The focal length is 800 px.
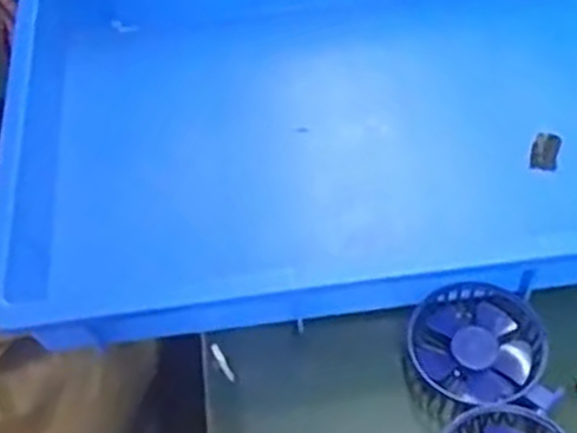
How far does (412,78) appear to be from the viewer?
2.349 ft

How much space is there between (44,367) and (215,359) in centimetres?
49.1

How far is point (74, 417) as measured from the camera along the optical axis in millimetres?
999

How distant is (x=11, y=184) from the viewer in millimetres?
563

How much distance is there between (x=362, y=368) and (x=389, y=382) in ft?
0.068

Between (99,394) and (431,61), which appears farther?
(99,394)

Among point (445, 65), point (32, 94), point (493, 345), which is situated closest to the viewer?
point (493, 345)

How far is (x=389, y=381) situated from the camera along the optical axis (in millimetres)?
547

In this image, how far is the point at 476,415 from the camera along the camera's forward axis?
1.616 ft

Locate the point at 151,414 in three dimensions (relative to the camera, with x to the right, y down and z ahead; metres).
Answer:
(-0.200, 0.290, 1.163)

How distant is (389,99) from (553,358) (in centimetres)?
27.5

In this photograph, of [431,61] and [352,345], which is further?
[431,61]

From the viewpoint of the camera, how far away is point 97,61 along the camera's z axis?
67.4 cm

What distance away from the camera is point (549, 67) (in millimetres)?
699

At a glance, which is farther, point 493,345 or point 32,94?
point 32,94

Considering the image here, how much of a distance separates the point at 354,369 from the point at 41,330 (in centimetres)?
20.9

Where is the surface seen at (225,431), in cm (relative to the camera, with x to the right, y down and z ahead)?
(-4.1, 14.1, 52.4)

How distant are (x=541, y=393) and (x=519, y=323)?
52mm

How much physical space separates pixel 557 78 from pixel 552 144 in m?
0.088

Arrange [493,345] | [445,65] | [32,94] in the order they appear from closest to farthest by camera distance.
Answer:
[493,345]
[32,94]
[445,65]

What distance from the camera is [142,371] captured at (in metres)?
1.139

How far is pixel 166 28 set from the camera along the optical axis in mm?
709

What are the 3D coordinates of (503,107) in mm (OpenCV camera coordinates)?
(186, -94, 693)
